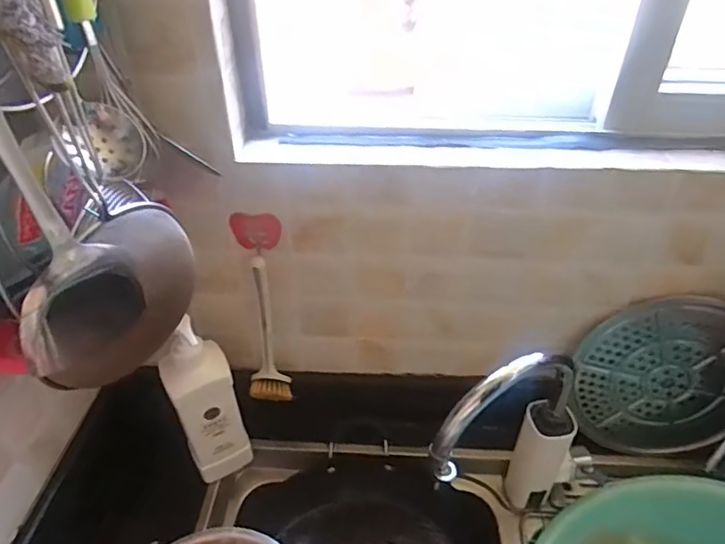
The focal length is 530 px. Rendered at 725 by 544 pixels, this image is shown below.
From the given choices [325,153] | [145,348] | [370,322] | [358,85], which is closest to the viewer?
[145,348]

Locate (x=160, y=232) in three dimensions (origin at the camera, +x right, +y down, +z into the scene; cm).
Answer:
(-17.3, -3.4, 45.6)

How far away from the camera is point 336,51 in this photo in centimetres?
66.5

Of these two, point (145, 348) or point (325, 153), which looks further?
point (325, 153)

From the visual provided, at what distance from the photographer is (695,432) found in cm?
78.6

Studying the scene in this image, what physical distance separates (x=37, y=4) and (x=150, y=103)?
22.7cm

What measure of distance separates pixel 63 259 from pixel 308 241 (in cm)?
33.6

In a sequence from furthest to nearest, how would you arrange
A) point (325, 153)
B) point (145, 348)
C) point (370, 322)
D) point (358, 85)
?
point (370, 322) → point (358, 85) → point (325, 153) → point (145, 348)

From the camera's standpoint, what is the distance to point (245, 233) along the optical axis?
2.199ft

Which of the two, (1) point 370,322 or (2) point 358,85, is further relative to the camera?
(1) point 370,322

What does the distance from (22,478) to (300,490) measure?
36.5cm

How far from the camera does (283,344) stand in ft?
2.59

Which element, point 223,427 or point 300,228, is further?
point 223,427

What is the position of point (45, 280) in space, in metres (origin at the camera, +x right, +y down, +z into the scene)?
(-0.212, 0.006, 0.359)

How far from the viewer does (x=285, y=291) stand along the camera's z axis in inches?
28.42

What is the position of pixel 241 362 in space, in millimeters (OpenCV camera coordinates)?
(-179, 134, 787)

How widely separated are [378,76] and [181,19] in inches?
10.25

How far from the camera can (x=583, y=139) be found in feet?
2.05

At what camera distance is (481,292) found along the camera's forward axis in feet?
2.37

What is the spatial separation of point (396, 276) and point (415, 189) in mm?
127

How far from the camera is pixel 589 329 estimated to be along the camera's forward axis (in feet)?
2.37

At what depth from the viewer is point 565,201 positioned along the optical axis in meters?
0.63

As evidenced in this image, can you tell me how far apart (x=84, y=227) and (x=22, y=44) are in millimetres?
134
